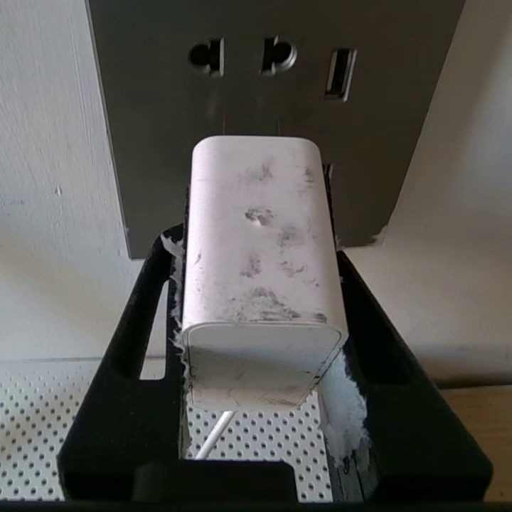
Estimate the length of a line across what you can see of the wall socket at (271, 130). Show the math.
True size ≈ 8.5 cm
Edges: (107, 130), (421, 130)
Size in the image = 421 − 107 = 314 px
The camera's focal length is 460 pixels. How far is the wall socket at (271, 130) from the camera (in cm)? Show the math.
Depth = focal length × true size ÷ size in the image = 460 × 8.5 ÷ 314 = 12.5 cm
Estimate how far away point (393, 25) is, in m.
0.107
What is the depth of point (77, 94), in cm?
12.5
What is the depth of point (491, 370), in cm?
22.6
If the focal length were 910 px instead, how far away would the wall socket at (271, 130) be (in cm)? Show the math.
Depth = focal length × true size ÷ size in the image = 910 × 8.5 ÷ 314 = 24.6 cm
